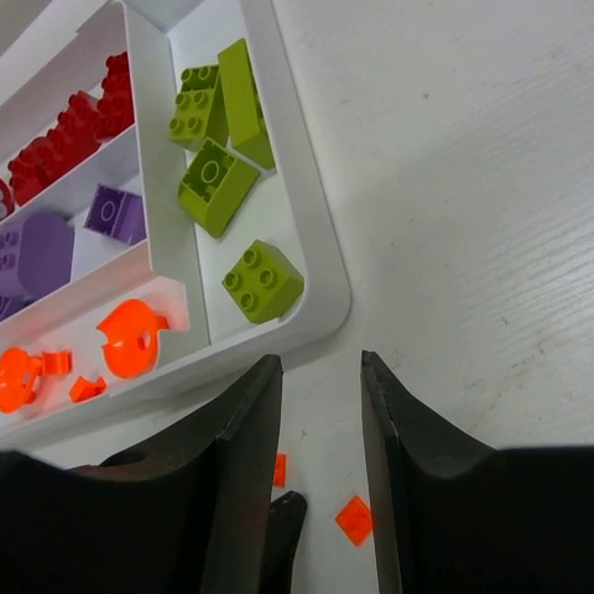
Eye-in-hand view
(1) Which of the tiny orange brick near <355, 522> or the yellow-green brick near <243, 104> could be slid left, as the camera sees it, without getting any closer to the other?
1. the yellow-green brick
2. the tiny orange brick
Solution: 1
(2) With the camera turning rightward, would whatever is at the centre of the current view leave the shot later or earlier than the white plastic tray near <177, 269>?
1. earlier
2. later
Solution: 2
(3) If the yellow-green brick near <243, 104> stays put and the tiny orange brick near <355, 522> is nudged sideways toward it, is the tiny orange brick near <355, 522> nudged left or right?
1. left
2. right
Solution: 1
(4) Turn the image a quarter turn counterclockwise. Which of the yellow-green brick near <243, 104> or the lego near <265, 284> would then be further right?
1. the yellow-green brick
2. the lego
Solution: 2
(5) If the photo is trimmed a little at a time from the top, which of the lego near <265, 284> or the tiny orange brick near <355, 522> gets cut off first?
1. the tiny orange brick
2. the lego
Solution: 2
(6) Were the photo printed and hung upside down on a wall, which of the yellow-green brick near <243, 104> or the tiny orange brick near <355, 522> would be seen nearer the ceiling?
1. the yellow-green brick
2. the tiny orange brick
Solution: 2
